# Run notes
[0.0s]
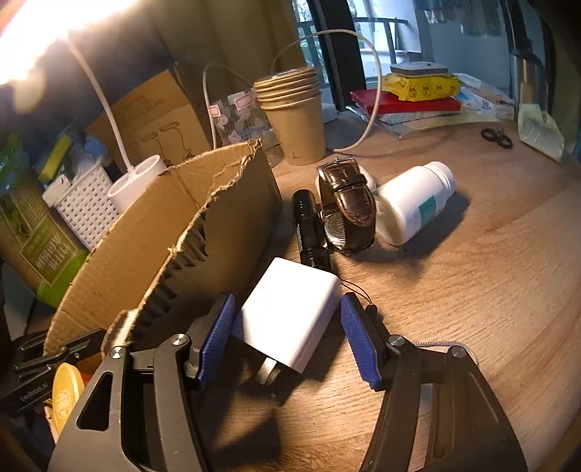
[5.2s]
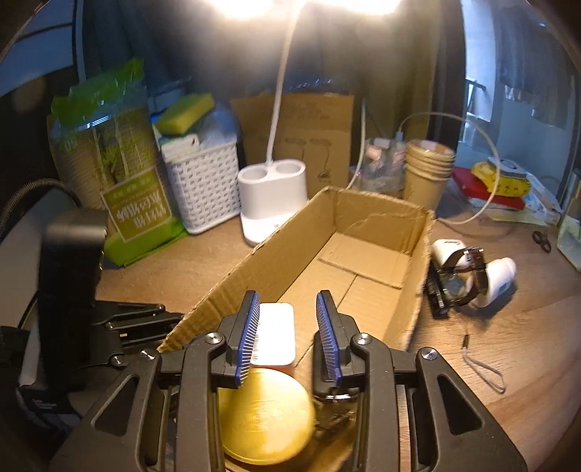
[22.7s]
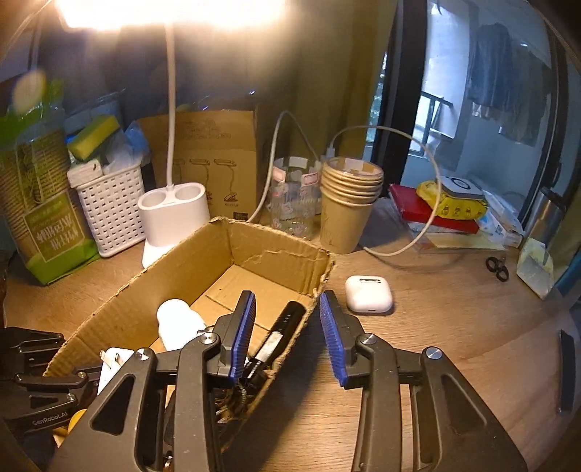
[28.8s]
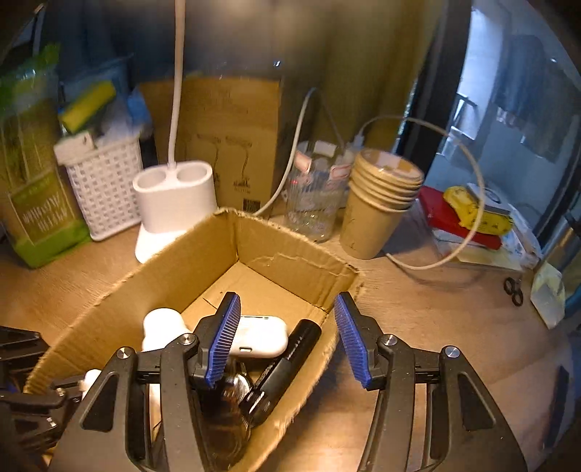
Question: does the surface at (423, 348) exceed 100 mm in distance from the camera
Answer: yes

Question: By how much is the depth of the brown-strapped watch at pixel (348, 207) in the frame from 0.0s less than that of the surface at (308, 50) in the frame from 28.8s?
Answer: 110 mm

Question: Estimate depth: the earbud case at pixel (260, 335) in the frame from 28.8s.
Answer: roughly 138 mm

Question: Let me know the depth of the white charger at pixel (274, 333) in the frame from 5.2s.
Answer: roughly 133 mm

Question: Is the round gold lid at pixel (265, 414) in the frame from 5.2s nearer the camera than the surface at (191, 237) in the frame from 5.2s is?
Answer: yes

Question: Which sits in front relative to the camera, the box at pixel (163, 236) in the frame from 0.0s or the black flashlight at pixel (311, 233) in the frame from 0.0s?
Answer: the black flashlight

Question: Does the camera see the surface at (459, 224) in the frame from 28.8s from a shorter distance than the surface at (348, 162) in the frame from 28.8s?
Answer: no

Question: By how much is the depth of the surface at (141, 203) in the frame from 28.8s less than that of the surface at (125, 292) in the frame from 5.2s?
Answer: 33 mm

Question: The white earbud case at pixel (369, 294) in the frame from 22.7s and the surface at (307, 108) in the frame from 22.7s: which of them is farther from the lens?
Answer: the surface at (307, 108) in the frame from 22.7s

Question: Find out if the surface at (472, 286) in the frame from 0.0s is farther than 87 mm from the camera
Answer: yes

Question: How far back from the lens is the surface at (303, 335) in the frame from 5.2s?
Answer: roughly 188 mm

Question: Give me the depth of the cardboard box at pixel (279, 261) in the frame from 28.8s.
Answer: roughly 195 mm

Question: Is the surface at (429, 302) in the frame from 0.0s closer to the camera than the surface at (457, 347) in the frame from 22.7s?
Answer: yes

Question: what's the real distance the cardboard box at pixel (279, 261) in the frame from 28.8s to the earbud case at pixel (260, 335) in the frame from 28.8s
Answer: roughly 73 mm

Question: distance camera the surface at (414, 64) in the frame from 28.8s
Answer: roughly 202 mm

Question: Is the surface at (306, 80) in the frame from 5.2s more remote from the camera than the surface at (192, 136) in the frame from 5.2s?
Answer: yes

